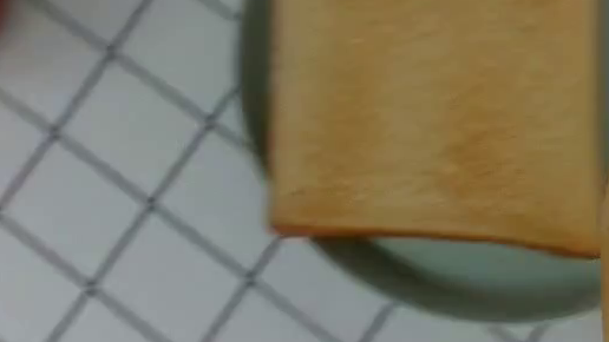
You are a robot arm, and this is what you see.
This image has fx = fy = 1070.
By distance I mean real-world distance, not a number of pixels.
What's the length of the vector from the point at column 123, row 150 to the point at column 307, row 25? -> 9.7 cm.
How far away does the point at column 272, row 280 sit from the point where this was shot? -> 40.6 cm.
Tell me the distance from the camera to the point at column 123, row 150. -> 42.8 cm.
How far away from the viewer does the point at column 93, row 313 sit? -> 42.2 cm.
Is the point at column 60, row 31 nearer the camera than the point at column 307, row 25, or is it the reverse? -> The point at column 307, row 25.
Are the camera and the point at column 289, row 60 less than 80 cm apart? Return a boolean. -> True
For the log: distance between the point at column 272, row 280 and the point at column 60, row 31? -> 13.4 cm.
